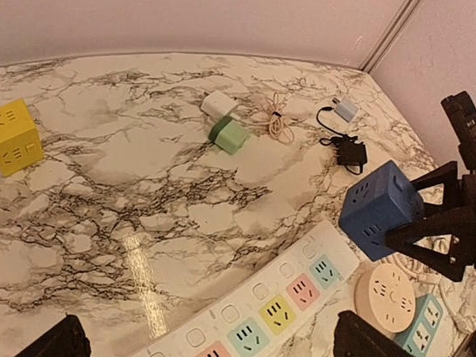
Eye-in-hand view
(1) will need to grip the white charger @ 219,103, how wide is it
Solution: To fit around the white charger @ 219,103, the fingers should spread 1.7 in.
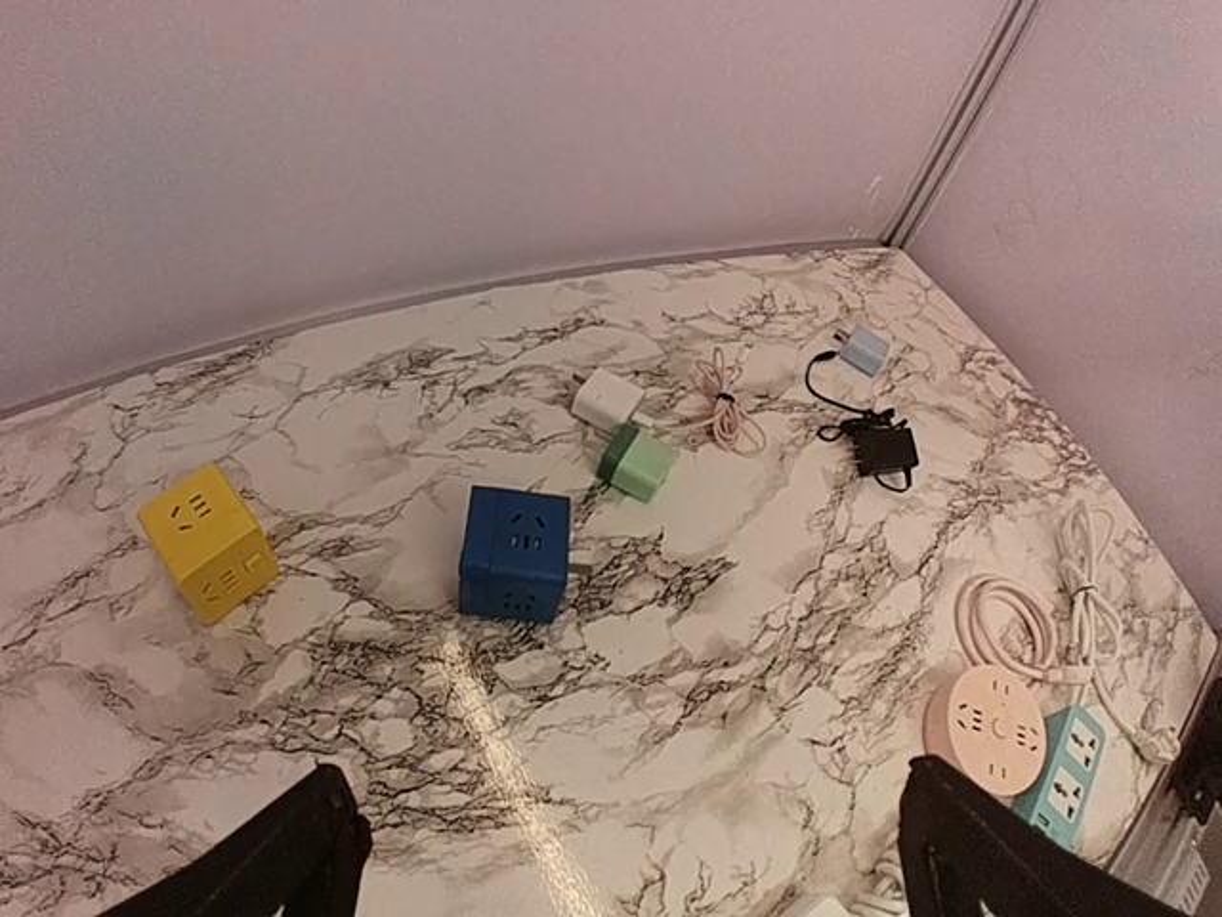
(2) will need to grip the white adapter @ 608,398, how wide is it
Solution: To fit around the white adapter @ 608,398, the fingers should spread 1.8 in.
